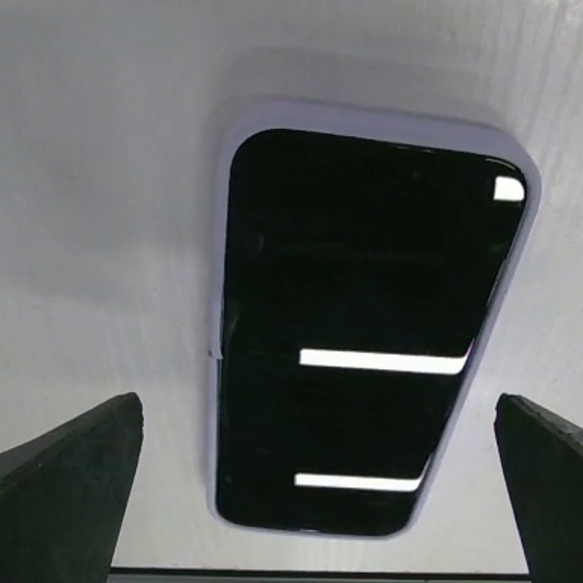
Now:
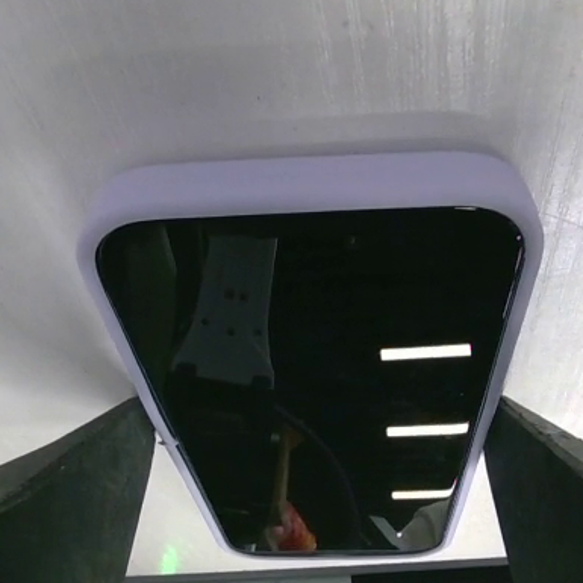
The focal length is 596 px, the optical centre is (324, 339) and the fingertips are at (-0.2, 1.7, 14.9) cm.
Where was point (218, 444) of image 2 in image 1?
[252, 370]
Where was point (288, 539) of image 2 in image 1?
[274, 508]
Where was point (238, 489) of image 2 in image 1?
[253, 429]
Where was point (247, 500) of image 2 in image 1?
[255, 444]
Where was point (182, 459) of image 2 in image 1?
[216, 384]
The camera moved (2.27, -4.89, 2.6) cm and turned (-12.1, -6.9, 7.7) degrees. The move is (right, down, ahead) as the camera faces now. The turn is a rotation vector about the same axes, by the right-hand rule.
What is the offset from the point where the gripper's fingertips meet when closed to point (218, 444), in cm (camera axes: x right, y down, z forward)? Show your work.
In image 1: (252, 370)
Lens distortion: small
Without the rotation = (252, 370) rotated by (12.1, 6.9, -7.7) degrees = (320, 248)
Shift in y = 248 − 444 = -196 px
Pixels from centre = 248 − 339 = -91 px
Depth = (focal length × move down − pixels from centre × move ahead) ÷ shift = (596 × (-4.89) − (-91) × 2.6) ÷ (-196) = (-2914.44 − (-236.6)) ÷ (-196) = -2677.84 ÷ (-196) = 13.7 cm
Right of the camera = (x − centre x) × depth ÷ focal length = (218 − 324) × 13.7 ÷ 596 = -2.4 cm
Down from the camera = (y − centre y) × depth ÷ focal length = (444 − 339) × 13.7 ÷ 596 = 2.4 cm
Offset = (right, down, depth) − fingertips = (-2.4, 2.4, 13.7) − (-0.2, 1.7, 14.9) = (-2.2, 0.7, -1.2) cm
Between the fingers? maybe
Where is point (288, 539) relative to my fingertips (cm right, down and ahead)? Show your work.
In image 1: (274, 508)
Lens distortion: small
Without the rotation = (274, 508) rotated by (12.1, 6.9, -7.7) degrees = (360, 378)
Shift in y = 378 − 539 = -161 px
Pixels from centre = 378 − 339 = 39 px
Depth = (focal length × move down − pixels from centre × move ahead) ÷ shift = (596 × (-4.89) − 39 × 2.6) ÷ (-161) = (-2914.44 − 101.4) ÷ (-161) = -3015.84 ÷ (-161) = 18.7 cm
Right of the camera = (x − centre x) × depth ÷ focal length = (288 − 324) × 18.7 ÷ 596 = -1.1 cm
Down from the camera = (y − centre y) × depth ÷ focal length = (539 − 339) × 18.7 ÷ 596 = 6.3 cm
Offset = (right, down, depth) − fingertips = (-1.1, 6.3, 18.7) − (-0.2, 1.7, 14.9) = (-0.9, 4.6, 3.8) cm
Between the fingers? no
